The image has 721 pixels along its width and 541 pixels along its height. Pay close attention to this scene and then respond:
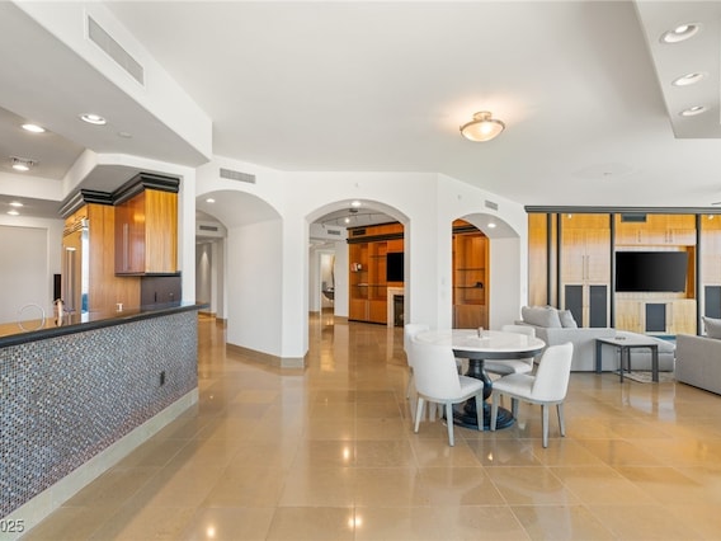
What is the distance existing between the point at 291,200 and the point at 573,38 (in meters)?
4.25

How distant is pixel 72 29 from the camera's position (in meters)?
2.08

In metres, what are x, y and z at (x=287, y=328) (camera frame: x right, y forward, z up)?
(-1.16, 5.95, -0.92)

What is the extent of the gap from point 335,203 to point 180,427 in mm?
3805

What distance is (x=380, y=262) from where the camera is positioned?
12.0 m

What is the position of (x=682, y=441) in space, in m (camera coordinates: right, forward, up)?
(2.89, 3.38, -1.54)

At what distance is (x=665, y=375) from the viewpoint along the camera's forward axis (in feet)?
18.5

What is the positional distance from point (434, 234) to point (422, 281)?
0.78 metres

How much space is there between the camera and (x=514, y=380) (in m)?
3.58

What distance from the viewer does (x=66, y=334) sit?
2.44m

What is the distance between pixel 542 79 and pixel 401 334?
23.7 feet

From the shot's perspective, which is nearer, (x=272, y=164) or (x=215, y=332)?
(x=272, y=164)

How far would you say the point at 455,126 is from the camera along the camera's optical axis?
4101 millimetres

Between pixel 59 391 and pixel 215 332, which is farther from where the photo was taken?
pixel 215 332

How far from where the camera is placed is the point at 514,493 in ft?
8.35

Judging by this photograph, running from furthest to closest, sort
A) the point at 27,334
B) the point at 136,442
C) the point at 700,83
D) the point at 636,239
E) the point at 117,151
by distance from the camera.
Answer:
the point at 636,239, the point at 117,151, the point at 136,442, the point at 700,83, the point at 27,334

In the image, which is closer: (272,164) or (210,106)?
(210,106)

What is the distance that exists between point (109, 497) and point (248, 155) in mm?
4068

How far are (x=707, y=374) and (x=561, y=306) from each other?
152 inches

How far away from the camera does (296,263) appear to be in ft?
19.6

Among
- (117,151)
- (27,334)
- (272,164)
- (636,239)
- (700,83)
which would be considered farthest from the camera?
(636,239)

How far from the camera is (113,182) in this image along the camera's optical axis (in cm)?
455

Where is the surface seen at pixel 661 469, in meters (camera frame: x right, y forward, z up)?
(2.31, 2.88, -1.52)
